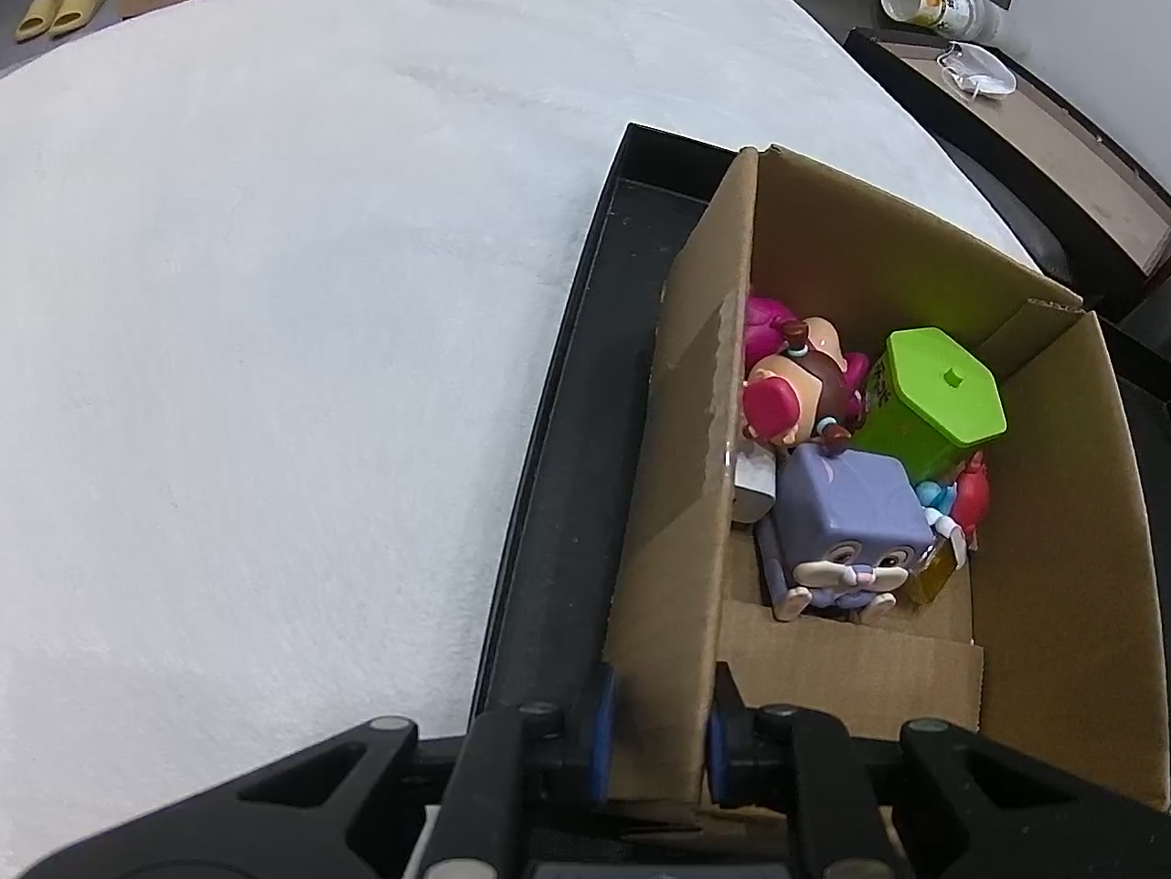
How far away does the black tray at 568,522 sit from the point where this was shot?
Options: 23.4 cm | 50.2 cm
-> 23.4 cm
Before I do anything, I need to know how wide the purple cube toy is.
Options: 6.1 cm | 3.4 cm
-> 6.1 cm
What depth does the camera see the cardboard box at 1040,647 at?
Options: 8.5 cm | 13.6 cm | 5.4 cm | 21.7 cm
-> 21.7 cm
